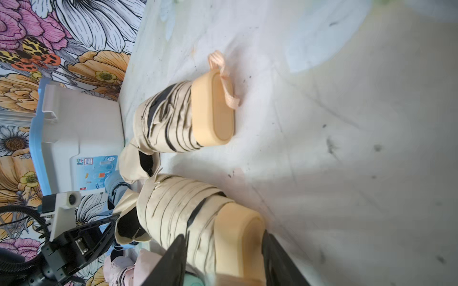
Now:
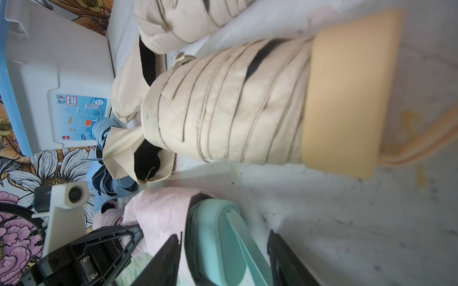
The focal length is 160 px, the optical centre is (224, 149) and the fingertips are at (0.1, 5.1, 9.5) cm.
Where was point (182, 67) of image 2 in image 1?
[158, 189]
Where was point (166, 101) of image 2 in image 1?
[149, 213]
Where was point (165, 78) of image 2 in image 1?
[149, 191]
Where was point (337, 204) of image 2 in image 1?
out of view
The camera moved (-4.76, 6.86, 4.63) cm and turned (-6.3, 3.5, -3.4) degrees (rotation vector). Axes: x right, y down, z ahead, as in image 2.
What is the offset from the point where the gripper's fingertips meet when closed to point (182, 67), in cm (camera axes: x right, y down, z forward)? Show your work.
Match in image 1: (158, 189)
Lens distortion: small, but non-square pixels can throw off triangulation
Depth by eye: about 11.5 cm
Right of the camera: about -3.1 cm
Down from the camera: about -5.5 cm
Offset = (right, down, depth) - fingertips = (-3.1, -5.5, 11.5) - (0.1, 5.1, 9.5) = (-3.2, -10.6, 2.0) cm
Between the fingers? no
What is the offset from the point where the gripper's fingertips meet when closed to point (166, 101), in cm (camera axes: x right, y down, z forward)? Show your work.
Match in image 1: (149, 213)
Lens distortion: small, but non-square pixels can throw off triangulation
Depth by eye: about 11.5 cm
Right of the camera: about -4.2 cm
Down from the camera: about -3.2 cm
Offset = (right, down, depth) - fingertips = (-4.2, -3.2, 11.5) - (0.1, 5.1, 9.5) = (-4.3, -8.3, 2.0) cm
Between the fingers? no
